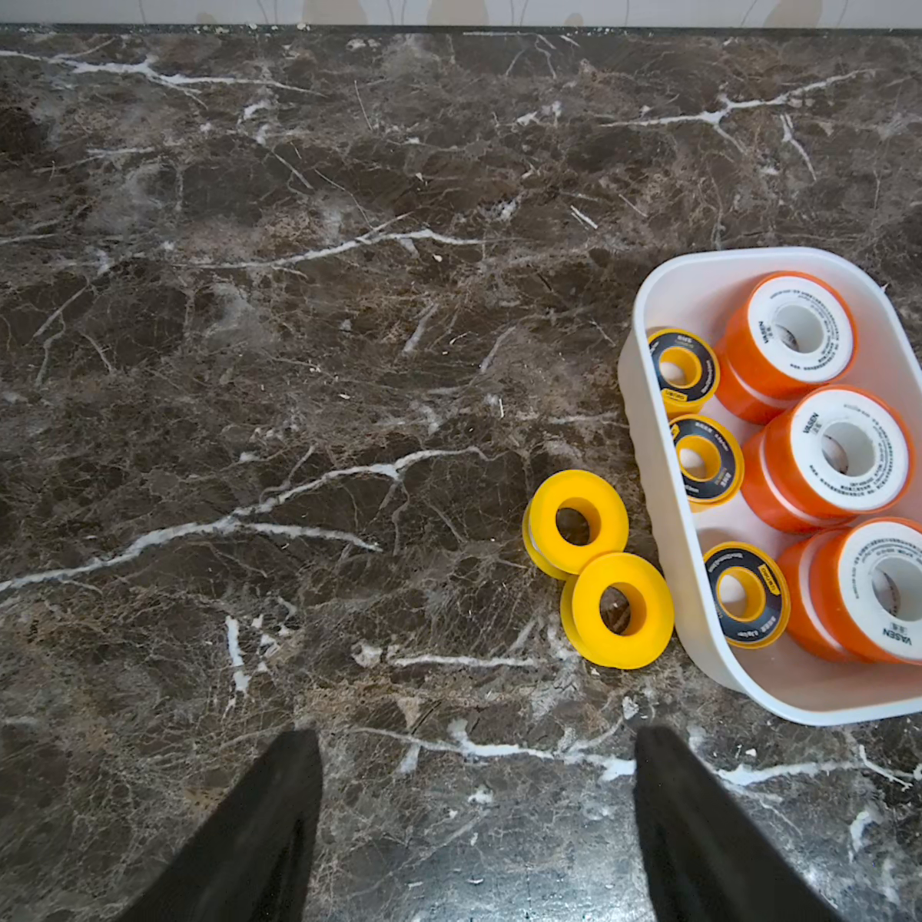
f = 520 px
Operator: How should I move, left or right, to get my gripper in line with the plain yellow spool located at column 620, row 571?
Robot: Right.
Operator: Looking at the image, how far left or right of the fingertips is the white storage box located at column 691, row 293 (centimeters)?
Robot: Right: 14.2 centimeters.
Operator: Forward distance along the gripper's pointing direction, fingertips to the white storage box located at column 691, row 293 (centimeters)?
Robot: 28.3 centimeters.
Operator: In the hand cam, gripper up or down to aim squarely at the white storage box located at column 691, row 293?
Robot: Up.
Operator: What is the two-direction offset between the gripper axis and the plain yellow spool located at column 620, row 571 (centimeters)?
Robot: Right: 8.2 centimeters; down: 9.5 centimeters.
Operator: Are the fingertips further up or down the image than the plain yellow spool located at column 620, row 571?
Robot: Down.
